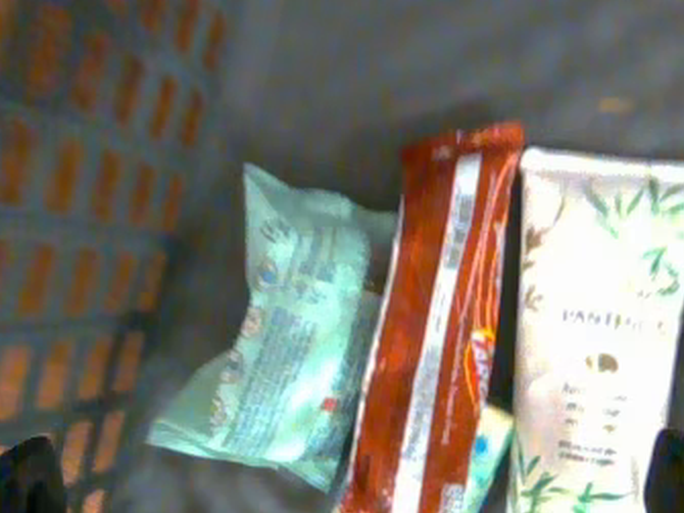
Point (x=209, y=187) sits three hundred four millimetres from the camera.
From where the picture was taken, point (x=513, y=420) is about two hundred sixty-six millimetres away.
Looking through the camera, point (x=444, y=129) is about two hundred ninety-two millimetres away.
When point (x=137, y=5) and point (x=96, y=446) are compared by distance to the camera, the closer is point (x=137, y=5).
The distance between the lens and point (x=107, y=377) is two hundred seventy-seven millimetres.
